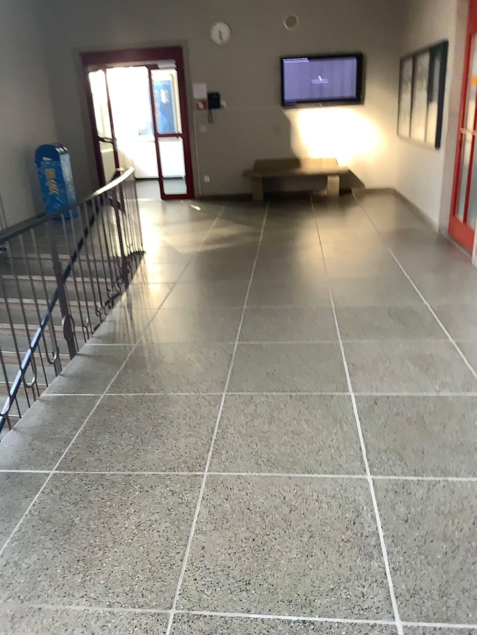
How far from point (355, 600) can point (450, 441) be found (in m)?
1.00

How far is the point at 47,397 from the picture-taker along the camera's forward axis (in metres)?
2.97

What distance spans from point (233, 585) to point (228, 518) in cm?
31

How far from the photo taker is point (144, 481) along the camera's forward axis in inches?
89.4

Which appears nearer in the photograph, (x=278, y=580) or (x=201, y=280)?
(x=278, y=580)

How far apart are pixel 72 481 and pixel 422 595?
1449mm

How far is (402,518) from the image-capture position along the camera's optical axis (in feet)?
6.50

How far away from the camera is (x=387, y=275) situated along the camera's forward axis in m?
4.67

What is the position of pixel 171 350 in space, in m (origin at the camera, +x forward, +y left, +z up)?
(3.49, 0.45, -0.22)

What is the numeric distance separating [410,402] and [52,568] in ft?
5.94

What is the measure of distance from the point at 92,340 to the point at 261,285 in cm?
159

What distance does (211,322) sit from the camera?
3.88 metres

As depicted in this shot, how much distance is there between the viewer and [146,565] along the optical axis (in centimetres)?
184

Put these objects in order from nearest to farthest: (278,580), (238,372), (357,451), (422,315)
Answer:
(278,580), (357,451), (238,372), (422,315)

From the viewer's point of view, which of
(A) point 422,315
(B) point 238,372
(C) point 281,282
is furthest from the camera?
(C) point 281,282

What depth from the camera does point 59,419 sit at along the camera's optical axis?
276 cm

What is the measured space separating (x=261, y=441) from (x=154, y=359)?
1129 mm

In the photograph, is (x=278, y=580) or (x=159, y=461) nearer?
(x=278, y=580)

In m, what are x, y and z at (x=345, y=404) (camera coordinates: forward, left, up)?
(2.75, -0.55, -0.46)

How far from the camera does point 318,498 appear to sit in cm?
211

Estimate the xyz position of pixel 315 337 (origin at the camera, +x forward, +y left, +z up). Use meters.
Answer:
(3.55, -0.51, -0.15)

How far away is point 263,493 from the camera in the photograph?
2.15 m

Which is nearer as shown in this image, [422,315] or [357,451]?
[357,451]
